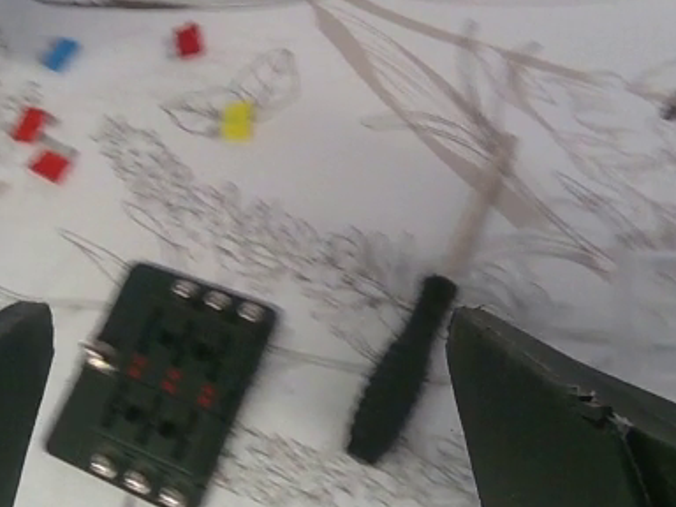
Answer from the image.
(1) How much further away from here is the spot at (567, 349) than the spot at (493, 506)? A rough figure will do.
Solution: about 0.14 m
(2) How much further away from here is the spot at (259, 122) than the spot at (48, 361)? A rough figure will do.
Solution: about 0.18 m
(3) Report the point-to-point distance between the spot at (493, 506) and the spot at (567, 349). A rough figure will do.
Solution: about 0.15 m
